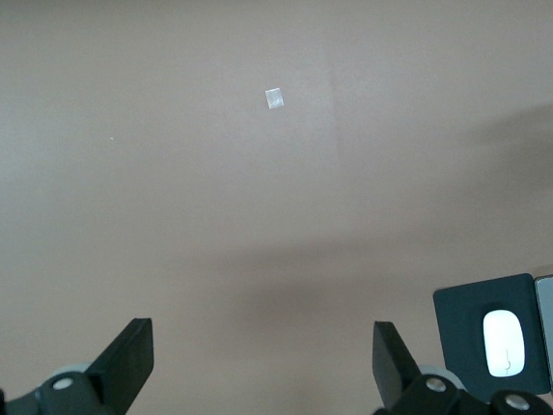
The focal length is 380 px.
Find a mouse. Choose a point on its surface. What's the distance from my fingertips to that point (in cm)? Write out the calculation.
Where the fingertips would meet: pixel (264, 329), depth ~ 16.4 cm
Mouse: pixel (503, 343), depth ~ 59.5 cm
Forward = object depth - fingertip depth = 59.5 - 16.4 = 43.1 cm
Right of the fingertips ~ 35.6 cm
Down from the fingertips ~ 18.7 cm
Distance = sqrt(forward**2 + right**2 + down**2) = sqrt(43.1**2 + 35.6**2 + 18.7**2) = 58.9 cm
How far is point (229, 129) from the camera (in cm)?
61.0
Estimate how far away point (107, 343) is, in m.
0.649
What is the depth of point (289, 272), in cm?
62.2
